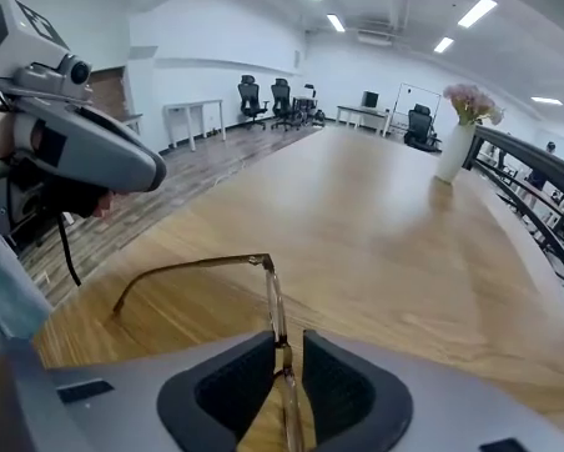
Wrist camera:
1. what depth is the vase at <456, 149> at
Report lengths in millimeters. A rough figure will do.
395 mm
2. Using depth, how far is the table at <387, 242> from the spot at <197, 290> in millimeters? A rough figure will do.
225 mm
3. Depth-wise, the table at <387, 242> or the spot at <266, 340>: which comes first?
the spot at <266, 340>
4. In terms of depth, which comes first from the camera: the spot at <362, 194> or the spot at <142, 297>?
the spot at <142, 297>
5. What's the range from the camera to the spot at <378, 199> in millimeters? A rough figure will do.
312 mm
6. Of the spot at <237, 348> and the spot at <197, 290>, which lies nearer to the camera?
the spot at <237, 348>
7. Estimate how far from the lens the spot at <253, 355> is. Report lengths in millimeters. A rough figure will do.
80 mm
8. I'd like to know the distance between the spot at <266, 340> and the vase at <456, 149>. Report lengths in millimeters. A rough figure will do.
650 mm
